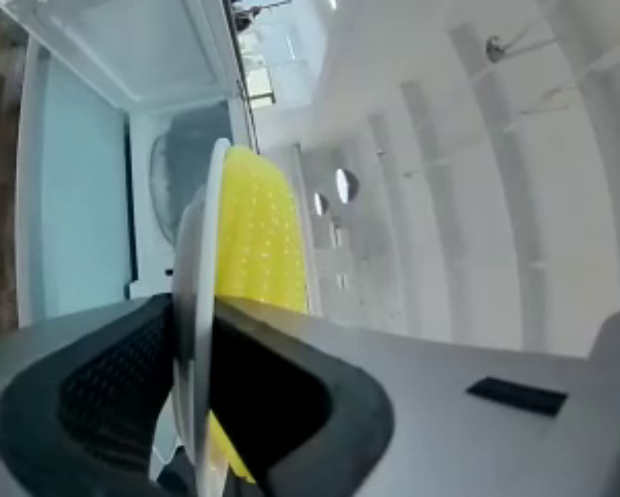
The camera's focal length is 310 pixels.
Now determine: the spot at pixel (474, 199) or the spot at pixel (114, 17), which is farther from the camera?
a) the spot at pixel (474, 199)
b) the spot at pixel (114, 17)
a
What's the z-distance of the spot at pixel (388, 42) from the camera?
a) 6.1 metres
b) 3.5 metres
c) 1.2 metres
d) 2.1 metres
b
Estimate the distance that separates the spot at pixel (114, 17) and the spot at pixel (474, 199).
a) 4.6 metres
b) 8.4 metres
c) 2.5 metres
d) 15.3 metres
a
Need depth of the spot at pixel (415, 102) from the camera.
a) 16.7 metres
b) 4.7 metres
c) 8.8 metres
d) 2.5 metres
b
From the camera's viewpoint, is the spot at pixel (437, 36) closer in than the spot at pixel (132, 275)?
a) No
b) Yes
a
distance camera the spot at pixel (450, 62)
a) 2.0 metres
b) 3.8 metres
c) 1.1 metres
b
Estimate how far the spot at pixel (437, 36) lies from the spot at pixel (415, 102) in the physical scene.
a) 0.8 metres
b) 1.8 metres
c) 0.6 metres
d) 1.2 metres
d
